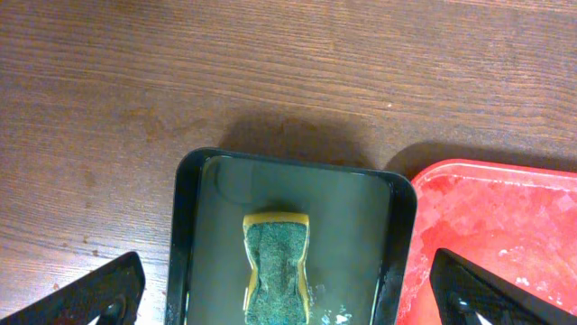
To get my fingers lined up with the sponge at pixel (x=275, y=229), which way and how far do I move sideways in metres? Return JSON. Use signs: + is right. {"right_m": -0.011}
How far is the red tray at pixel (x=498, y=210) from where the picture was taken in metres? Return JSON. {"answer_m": 0.264}
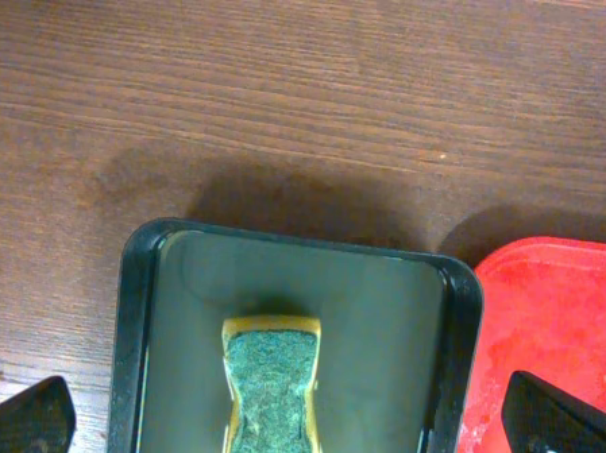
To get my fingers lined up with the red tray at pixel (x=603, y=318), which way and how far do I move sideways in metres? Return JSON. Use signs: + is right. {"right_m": 0.190}
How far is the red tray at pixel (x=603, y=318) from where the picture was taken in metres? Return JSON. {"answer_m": 0.264}
